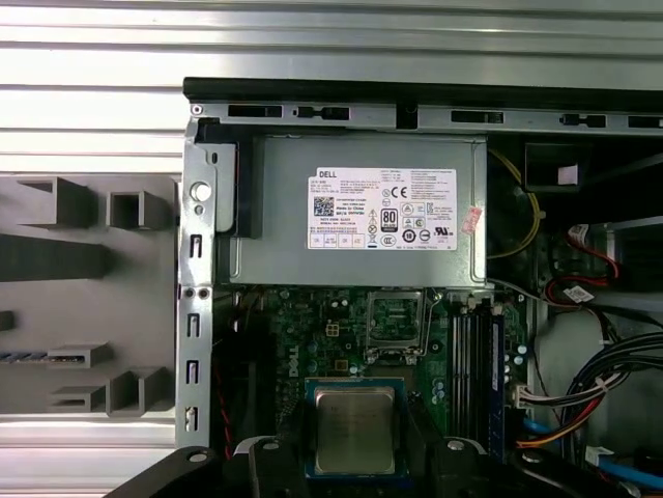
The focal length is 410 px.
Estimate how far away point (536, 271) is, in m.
0.362
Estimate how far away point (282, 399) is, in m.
0.341
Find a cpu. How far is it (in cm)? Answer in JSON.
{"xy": [356, 434], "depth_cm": 15.0}
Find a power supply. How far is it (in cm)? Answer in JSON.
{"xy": [358, 212], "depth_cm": 21.3}
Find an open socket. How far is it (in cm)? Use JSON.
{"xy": [396, 323], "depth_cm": 35.2}
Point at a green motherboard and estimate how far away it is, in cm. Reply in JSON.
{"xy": [332, 310], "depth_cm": 35.1}
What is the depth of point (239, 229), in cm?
20.2
